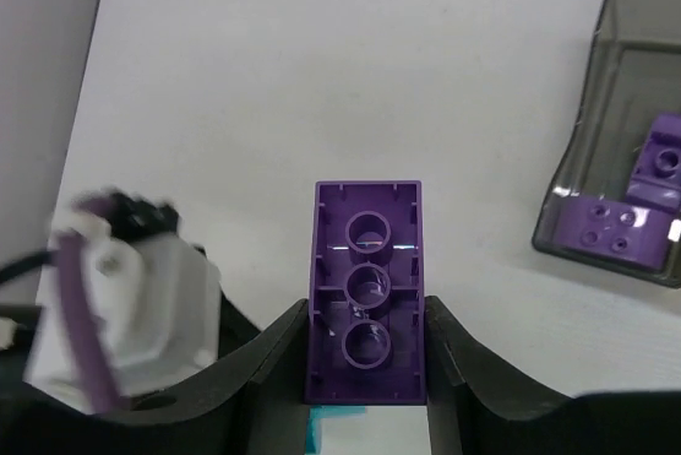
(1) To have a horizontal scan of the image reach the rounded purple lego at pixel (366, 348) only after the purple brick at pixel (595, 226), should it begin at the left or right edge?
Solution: right
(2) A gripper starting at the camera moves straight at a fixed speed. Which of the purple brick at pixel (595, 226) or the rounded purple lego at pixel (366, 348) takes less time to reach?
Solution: the rounded purple lego
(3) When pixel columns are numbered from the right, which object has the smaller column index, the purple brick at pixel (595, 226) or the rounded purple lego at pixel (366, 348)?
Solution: the purple brick
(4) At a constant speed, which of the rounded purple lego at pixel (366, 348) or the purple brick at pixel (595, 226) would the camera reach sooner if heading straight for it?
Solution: the rounded purple lego
